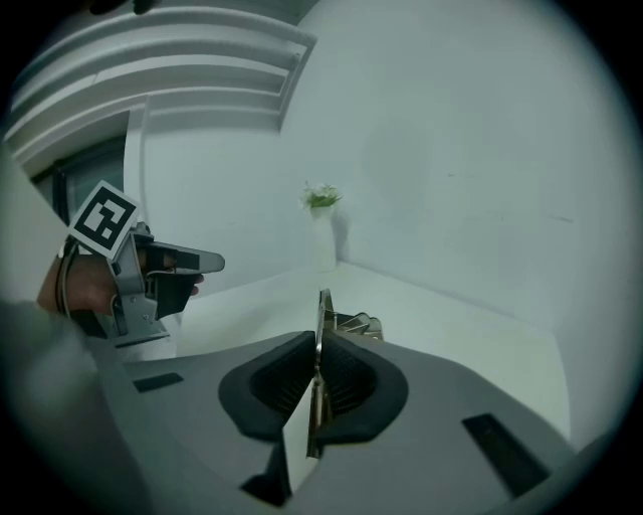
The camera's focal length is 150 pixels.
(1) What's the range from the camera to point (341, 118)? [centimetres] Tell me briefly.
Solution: The estimated depth of point (341, 118) from the camera is 49.1 cm.
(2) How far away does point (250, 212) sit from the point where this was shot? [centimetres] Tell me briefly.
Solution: The distance between the lens and point (250, 212) is 96.4 cm.
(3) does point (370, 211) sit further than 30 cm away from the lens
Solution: Yes.
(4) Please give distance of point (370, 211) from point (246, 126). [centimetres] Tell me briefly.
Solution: Measured in 3D, the distance from point (370, 211) to point (246, 126) is 105.1 cm.
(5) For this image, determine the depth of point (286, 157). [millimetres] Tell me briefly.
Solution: The camera sees point (286, 157) at a depth of 903 mm.
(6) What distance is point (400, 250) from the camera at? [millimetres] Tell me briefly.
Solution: Point (400, 250) has a depth from the camera of 444 mm.
